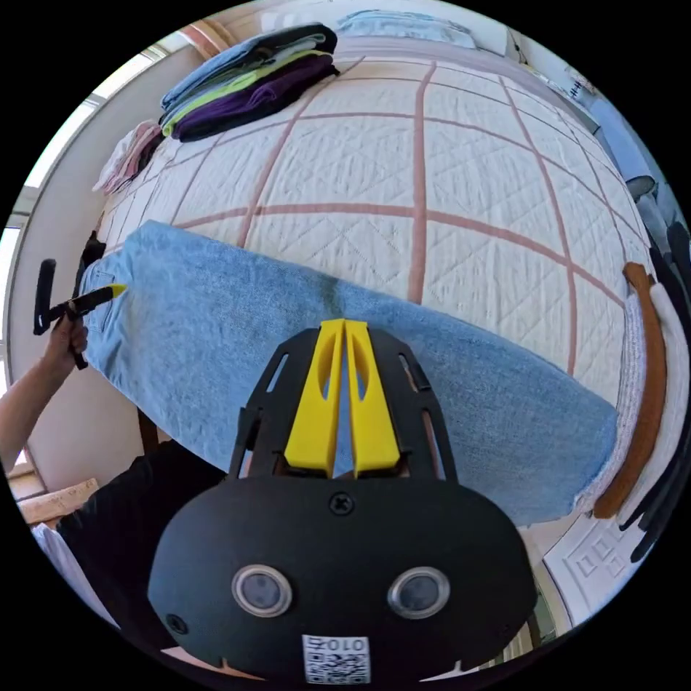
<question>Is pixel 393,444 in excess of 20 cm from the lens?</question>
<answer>no</answer>
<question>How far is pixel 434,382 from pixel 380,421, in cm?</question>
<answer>Somewhere around 11.5 cm.</answer>
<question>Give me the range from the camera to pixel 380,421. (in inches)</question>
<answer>2.8 in.</answer>
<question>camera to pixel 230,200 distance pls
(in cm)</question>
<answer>Looks like 21.5 cm.</answer>
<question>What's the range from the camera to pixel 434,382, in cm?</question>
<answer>Around 16.5 cm.</answer>
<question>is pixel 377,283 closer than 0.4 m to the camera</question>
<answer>yes</answer>
